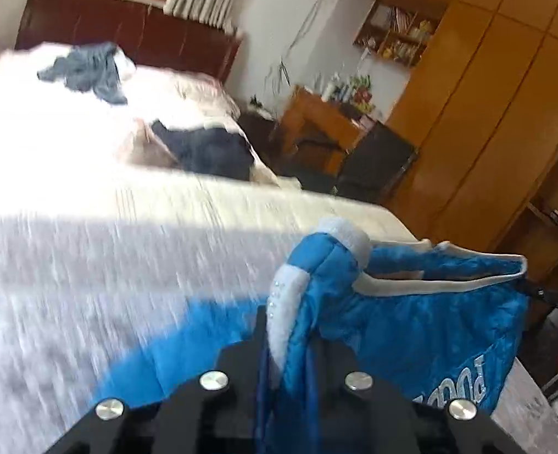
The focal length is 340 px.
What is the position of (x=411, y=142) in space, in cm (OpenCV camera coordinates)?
(86.6, -56.3, 205.9)

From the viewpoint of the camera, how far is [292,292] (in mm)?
114

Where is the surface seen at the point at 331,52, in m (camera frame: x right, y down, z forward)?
(0.522, -1.768, 3.072)

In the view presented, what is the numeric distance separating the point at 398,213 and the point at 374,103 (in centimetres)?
153.7

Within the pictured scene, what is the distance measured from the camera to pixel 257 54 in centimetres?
280.3

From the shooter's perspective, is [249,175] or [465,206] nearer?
[249,175]

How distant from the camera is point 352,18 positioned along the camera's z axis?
290.6 centimetres

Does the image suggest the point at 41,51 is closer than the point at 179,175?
No

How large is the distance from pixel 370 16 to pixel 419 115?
1.704 m

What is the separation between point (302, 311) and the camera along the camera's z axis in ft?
0.367

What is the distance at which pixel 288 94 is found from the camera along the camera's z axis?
3208 mm

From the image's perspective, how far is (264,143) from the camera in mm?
2930

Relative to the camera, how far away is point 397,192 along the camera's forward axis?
2.125 meters

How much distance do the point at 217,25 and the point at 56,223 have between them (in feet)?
8.449

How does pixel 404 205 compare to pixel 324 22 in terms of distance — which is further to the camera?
pixel 324 22

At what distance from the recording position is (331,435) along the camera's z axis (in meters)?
0.069

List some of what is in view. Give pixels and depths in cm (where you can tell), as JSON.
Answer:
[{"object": "desk", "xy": [322, 127], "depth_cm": 278.3}, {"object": "black chair", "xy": [377, 165], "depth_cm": 214.1}, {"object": "white patterned bedspread", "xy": [36, 270], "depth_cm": 35.5}, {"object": "blue padded jacket", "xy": [420, 330]}, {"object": "white fleecy cuff", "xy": [346, 237]}, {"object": "dark garment", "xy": [212, 151], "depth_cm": 87.4}]

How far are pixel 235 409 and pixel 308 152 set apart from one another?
255.5cm
